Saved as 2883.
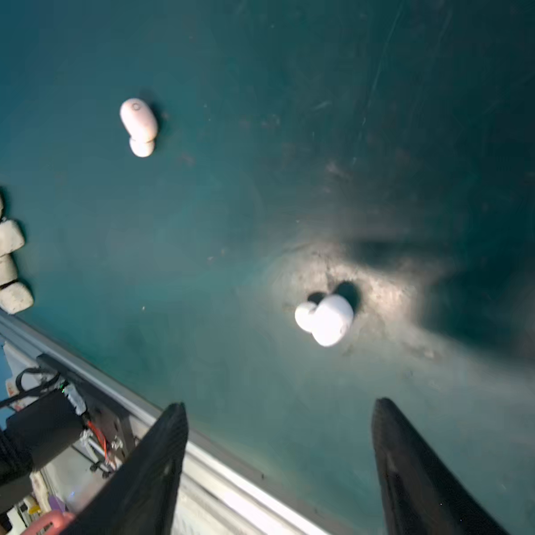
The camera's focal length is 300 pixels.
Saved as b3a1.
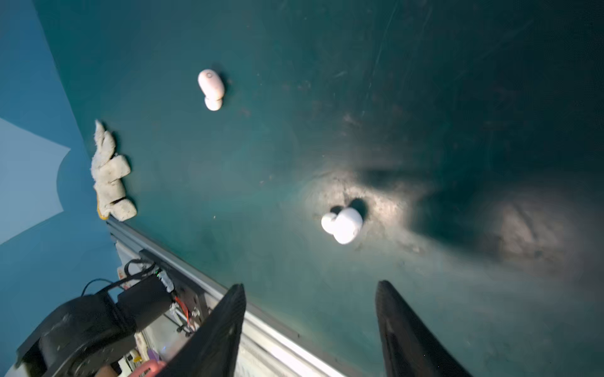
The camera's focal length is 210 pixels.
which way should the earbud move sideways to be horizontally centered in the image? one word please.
Right
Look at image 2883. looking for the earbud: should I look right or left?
Left
